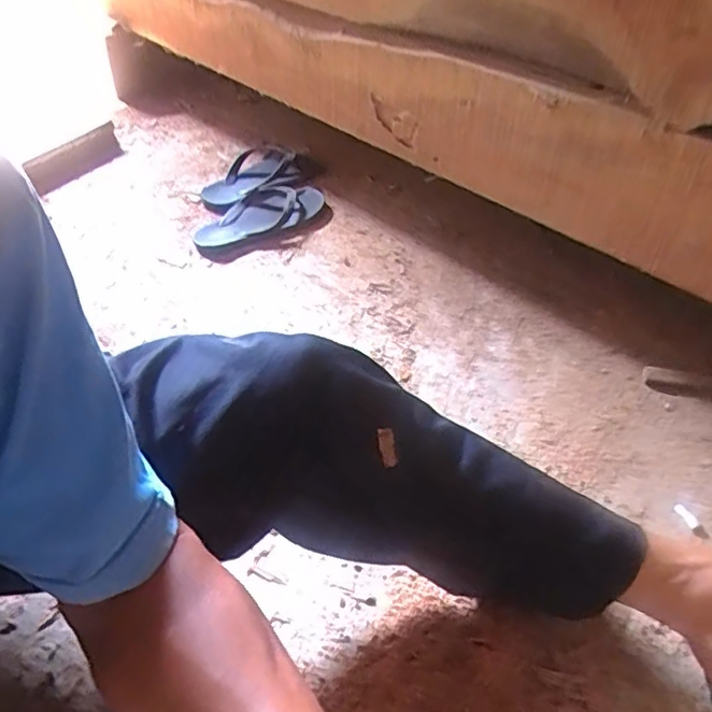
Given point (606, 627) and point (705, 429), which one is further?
point (705, 429)

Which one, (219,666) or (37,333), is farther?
(219,666)

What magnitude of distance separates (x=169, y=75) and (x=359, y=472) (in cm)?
133.9

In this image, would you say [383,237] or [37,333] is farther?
[383,237]

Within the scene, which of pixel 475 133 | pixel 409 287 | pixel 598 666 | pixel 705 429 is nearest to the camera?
pixel 598 666

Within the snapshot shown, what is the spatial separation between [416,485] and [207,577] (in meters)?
0.206

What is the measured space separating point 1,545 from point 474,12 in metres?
0.817

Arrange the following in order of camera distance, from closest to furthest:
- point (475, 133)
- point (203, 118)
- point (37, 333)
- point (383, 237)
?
point (37, 333) → point (475, 133) → point (383, 237) → point (203, 118)

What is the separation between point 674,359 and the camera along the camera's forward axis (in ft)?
3.009

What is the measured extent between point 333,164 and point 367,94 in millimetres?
328

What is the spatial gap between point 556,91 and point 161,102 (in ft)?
3.535

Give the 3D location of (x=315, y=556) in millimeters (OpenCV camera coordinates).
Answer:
(-41, 203, 629)

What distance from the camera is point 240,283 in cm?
97.7

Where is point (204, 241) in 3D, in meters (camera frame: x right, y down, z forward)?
(-0.259, -0.196, 1.061)

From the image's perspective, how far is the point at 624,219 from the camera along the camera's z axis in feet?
2.404

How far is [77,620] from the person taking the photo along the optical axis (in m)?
0.335

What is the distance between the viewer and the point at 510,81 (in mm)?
787

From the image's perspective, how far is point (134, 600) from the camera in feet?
1.038

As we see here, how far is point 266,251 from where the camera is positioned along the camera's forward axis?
1038 mm

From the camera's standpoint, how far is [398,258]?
1.034m

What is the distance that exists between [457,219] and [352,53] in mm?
348

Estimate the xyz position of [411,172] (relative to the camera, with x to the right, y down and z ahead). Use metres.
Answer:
(0.109, -0.361, 1.222)

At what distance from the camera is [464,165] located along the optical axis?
90.0 cm
